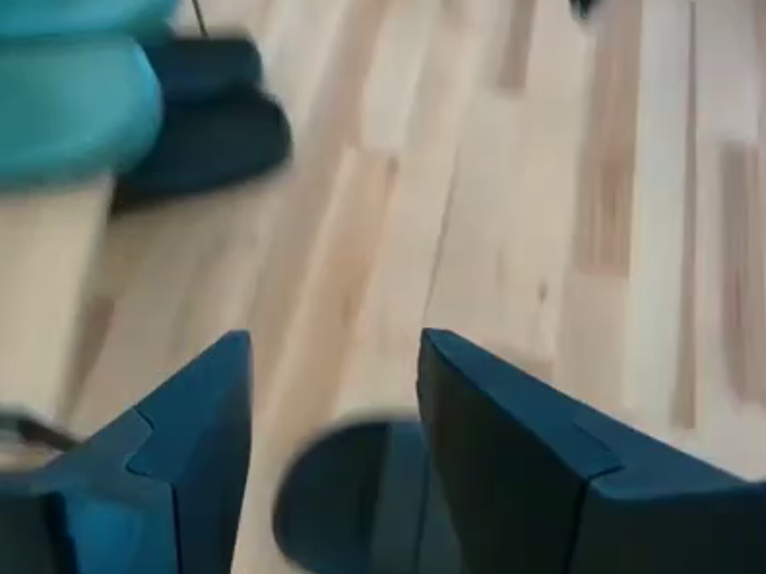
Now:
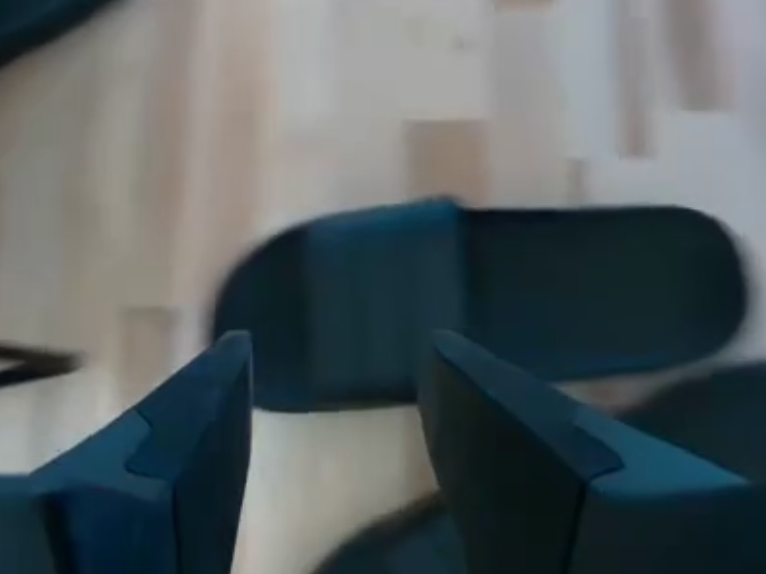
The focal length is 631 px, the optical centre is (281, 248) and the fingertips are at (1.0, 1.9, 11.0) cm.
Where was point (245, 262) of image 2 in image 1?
[316, 444]
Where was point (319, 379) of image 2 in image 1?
[376, 563]
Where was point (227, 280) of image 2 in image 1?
[296, 459]
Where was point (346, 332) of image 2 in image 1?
[408, 530]
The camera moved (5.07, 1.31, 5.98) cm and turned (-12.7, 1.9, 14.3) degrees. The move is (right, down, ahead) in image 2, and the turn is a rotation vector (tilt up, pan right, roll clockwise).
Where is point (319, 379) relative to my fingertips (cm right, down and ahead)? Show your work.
Match in image 1: (376, 563)
Lens distortion: small
With the camera's turn undone = (376, 563) rotated by (12.7, -1.9, -14.3) degrees = (401, 376)
Disparity in x = 401 - 319 = 82 px
Pixels from centre = 401 - 281 = 120 px
Depth = (focal length * move right - pixels from centre * move ahead) / disparity = (631 * 5.07 - 120 * 5.98) / 82 = (3199.17 - 717.6) / 82 = 2481.57 / 82 = 30.3 cm
Right of the camera = (x - centre x) * depth / focal length = (319 - 281) * 30.3 / 631 = 1.8 cm
Down from the camera = (y - centre y) * depth / focal length = (379 - 248) * 30.3 / 631 = 6.3 cm
Offset = (right, down, depth) - fingertips = (1.8, 6.3, 30.3) - (1.0, 1.9, 11.0) = (0.8, 4.4, 19.3) cm
Would closing now pinch that exact spot? no
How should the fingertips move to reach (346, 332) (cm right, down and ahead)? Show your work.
Match in image 1: (408, 530)
Lens distortion: small
With the camera's turn undone = (408, 530) rotated by (12.7, -1.9, -14.3) degrees = (424, 341)
Disparity in x = 424 - 346 = 78 px
Pixels from centre = 424 - 281 = 143 px
Depth = (focal length * move right - pixels from centre * move ahead) / disparity = (631 * 5.07 - 143 * 5.98) / 78 = (3199.17 - 855.14) / 78 = 2344.03 / 78 = 30.1 cm
Right of the camera = (x - centre x) * depth / focal length = (346 - 281) * 30.1 / 631 = 3.1 cm
Down from the camera = (y - centre y) * depth / focal length = (332 - 248) * 30.1 / 631 = 4.0 cm
Offset = (right, down, depth) - fingertips = (3.1, 4.0, 30.1) - (1.0, 1.9, 11.0) = (2.1, 2.1, 19.1) cm
Would closing now pinch that exact spot? no
